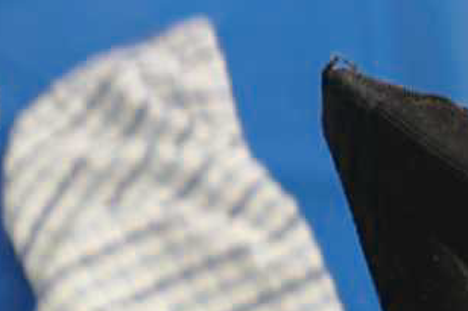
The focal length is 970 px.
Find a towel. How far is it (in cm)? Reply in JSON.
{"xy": [175, 266], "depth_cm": 47.8}
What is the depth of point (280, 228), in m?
0.486
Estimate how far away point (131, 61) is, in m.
0.556
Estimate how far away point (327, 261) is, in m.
0.484
